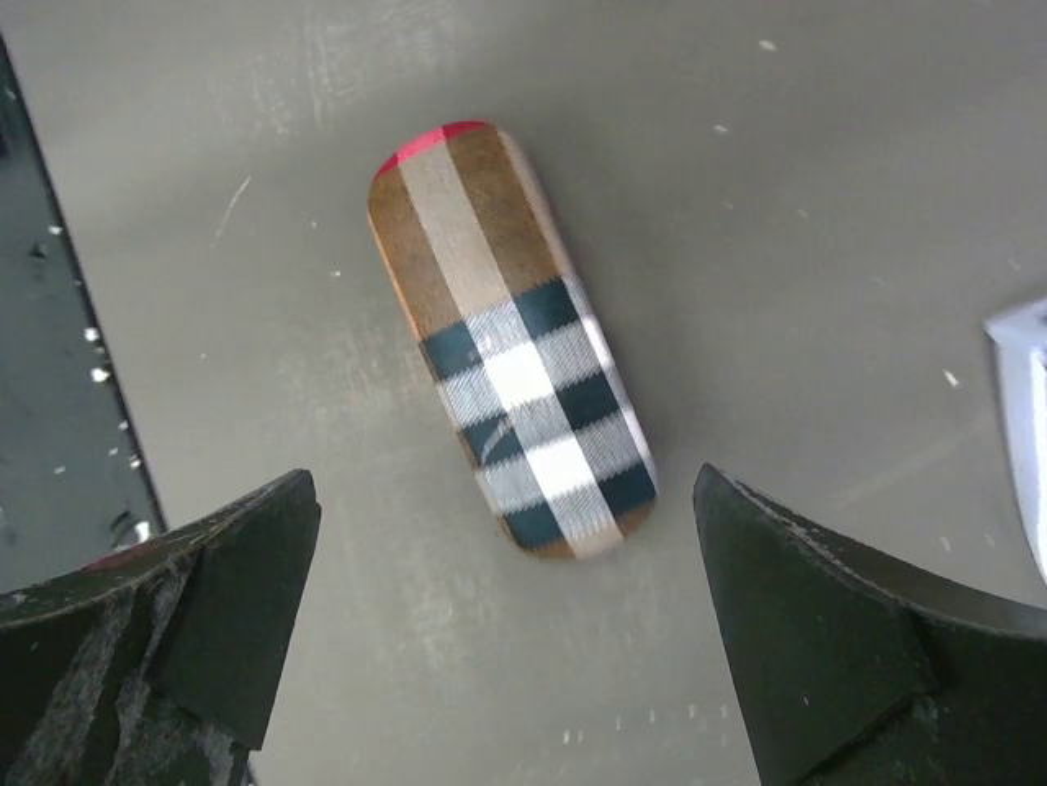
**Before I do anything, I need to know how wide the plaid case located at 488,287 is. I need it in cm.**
5.8 cm

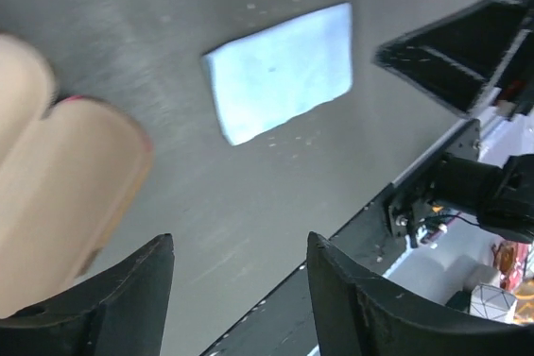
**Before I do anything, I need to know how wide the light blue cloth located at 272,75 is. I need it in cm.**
7.3 cm

